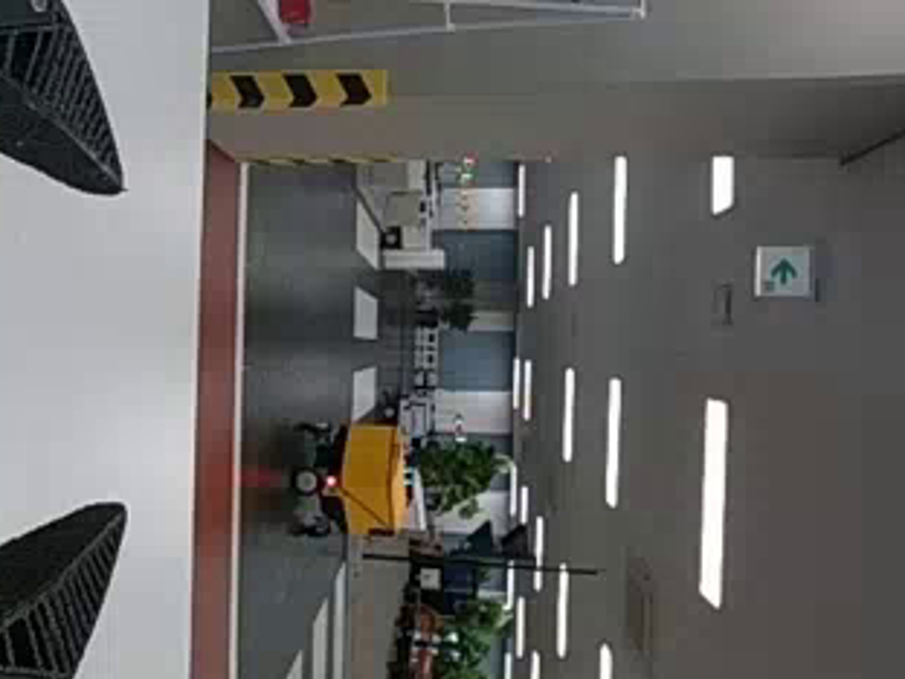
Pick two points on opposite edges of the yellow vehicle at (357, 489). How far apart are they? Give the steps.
Physical size ≈ 72.2 cm
Edges: (355, 425), (359, 532)
Size in pixels = √((359 − 355)² + (532 − 425)²) = 107 px
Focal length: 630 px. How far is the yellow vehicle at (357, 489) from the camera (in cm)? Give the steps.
Depth = focal length × physical size / size in pixels = 630 × 72.2 / 107 = 425.1 cm
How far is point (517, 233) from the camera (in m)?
11.46
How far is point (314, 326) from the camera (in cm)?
510.0
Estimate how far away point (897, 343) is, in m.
2.34
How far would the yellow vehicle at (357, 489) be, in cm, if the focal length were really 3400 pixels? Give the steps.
Depth = focal length × physical size / size in pixels = 3400 × 72.2 / 107 = 2294.2 cm
